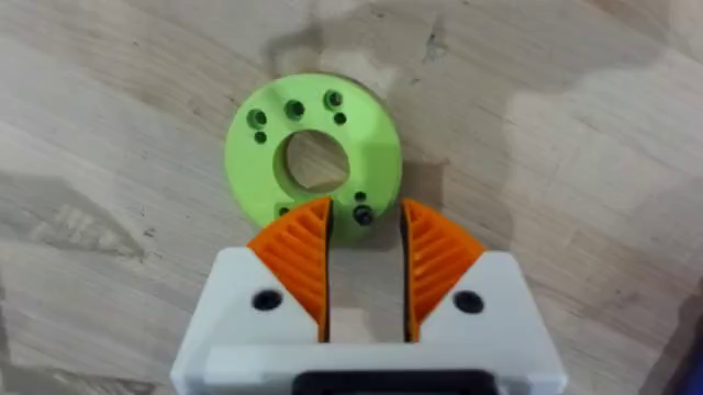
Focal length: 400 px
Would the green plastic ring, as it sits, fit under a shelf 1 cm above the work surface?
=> no
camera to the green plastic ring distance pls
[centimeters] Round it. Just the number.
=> 21
